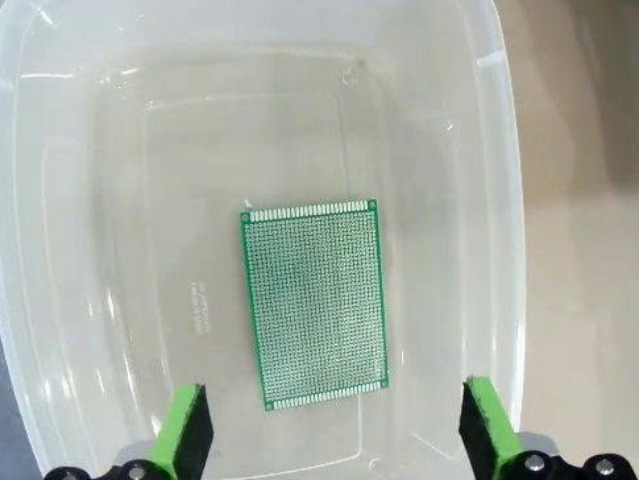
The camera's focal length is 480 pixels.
Q1. So how far away from us is pixel x=34, y=430 in this picture? Report lengths in centimetres.
A1. 15.0cm.

Q2. From the camera, how far is the thin green perforated circuit board at pixel x=314, y=303? Report lengths in centimetres.
A2. 27.3cm.

Q3. What is the distance between the camera and pixel x=557, y=127? Report lengths in centimetres.
A3. 30.4cm.

